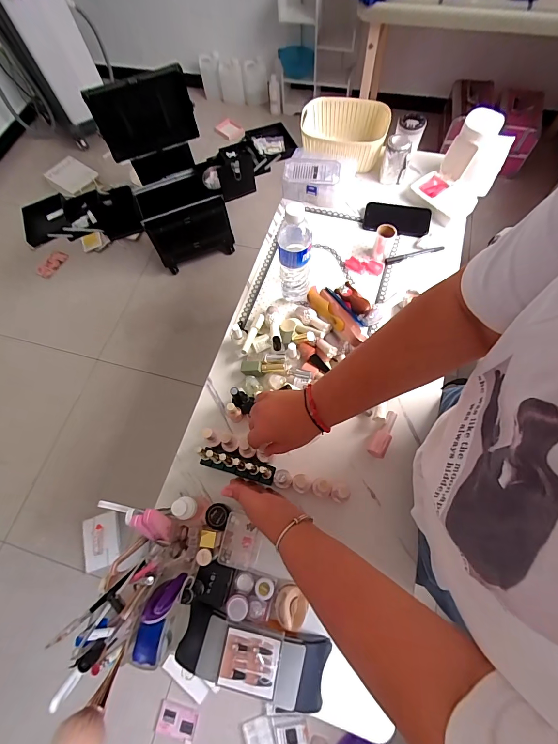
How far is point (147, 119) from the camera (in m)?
1.280
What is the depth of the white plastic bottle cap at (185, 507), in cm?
51.2
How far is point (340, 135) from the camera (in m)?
0.817
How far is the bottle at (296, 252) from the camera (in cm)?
64.7
